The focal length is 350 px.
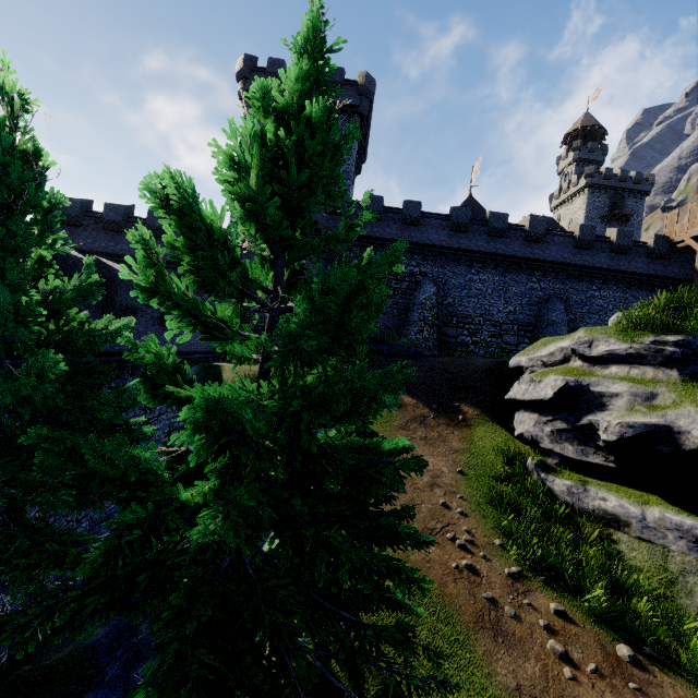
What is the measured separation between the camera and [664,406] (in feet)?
31.2

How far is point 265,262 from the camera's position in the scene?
5.91 meters

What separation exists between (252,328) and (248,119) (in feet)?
66.6

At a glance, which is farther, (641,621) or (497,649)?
(641,621)

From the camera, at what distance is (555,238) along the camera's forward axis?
27906 mm

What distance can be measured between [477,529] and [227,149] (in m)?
10.8

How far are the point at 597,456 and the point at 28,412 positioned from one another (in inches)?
560

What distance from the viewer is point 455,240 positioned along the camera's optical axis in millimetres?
27766

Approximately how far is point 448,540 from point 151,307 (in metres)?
15.4

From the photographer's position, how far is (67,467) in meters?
6.57

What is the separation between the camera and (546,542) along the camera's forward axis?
1005cm

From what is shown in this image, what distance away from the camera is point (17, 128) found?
638cm

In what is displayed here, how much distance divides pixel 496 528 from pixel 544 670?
367cm

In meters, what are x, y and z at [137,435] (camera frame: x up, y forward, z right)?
(-2.06, 8.30, -5.02)

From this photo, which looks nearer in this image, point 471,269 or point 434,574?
point 434,574

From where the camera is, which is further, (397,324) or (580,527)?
(397,324)

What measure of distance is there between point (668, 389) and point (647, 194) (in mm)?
68442

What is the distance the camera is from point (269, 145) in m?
4.66

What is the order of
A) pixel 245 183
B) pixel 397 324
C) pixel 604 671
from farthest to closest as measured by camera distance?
pixel 397 324 → pixel 604 671 → pixel 245 183

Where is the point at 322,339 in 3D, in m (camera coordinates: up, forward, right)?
(0.10, 3.62, -0.28)

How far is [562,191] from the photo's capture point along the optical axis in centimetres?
6438

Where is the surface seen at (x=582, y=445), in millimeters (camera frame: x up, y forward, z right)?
(-3064, 11078, 7426)

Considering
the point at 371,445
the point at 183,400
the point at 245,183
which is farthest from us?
the point at 371,445
